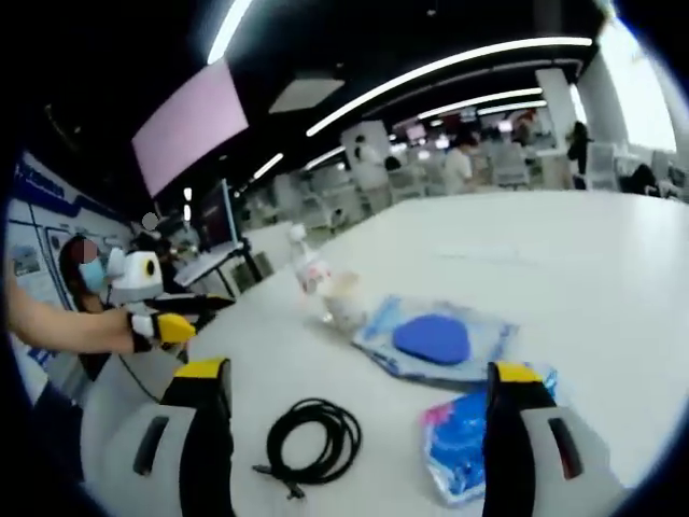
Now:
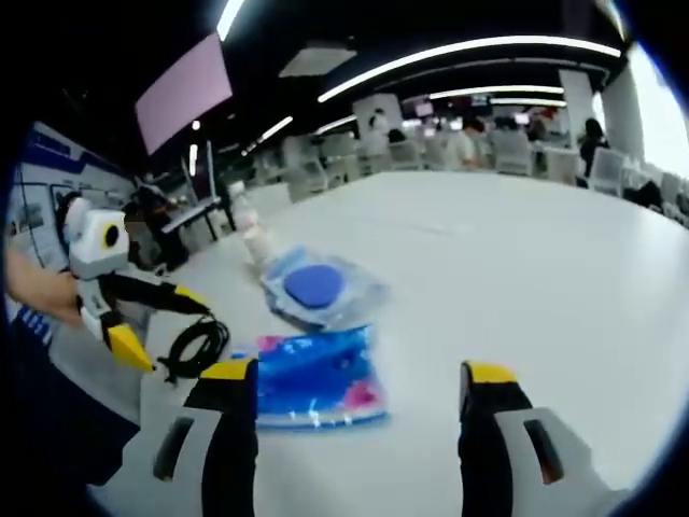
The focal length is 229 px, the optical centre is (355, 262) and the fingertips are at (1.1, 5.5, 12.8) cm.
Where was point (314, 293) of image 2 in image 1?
[445, 347]
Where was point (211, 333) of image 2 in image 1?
[324, 422]
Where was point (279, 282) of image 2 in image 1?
[385, 342]
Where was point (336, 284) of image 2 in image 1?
[463, 334]
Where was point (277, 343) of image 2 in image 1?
[447, 413]
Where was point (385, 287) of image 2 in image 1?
[517, 327]
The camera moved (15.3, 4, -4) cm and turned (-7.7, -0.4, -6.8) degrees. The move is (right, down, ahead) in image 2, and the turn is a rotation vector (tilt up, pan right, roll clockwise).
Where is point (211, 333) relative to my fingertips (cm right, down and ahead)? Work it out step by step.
Same point in image 1: (324, 422)
Lens distortion: too large to triangulate
Depth ≈ 26.7 cm
Right of the camera ≈ -20.5 cm
Down from the camera ≈ 10.1 cm
From the fingertips = (right, down, depth) − fingertips = (-20.5, 10.1, 26.7) − (1.1, 5.5, 12.8) = (-21.6, 4.6, 13.9) cm
Would closing now pinch that exact spot? no
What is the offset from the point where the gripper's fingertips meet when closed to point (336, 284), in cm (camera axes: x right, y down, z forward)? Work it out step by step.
Same point in image 1: (463, 334)
Lens distortion: too large to triangulate
Depth ≈ 30.2 cm
Right of the camera = (x − centre x) × depth / focal length = (336 − 355) × 30.2 / 229 = -2.5 cm
Down from the camera = (y − centre y) × depth / focal length = (284 − 262) × 30.2 / 229 = 2.9 cm
From the fingertips = (right, down, depth) − fingertips = (-2.5, 2.9, 30.2) − (1.1, 5.5, 12.8) = (-3.6, -2.6, 17.4) cm
Would closing now pinch that exact spot? no
